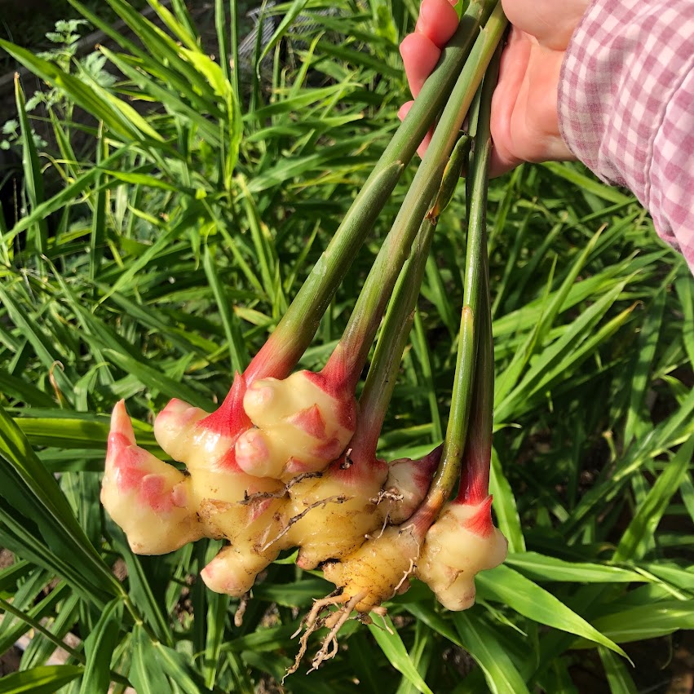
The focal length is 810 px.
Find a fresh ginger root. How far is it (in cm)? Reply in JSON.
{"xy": [294, 426], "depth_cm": 31.8}
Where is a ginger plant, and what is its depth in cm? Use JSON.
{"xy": [461, 459], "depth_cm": 34.6}
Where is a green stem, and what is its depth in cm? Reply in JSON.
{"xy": [470, 314], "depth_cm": 34.5}
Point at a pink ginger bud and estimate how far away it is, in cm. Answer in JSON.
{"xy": [145, 493], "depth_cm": 32.5}
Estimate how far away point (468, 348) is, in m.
0.341
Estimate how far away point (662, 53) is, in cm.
34.9
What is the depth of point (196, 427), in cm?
33.6
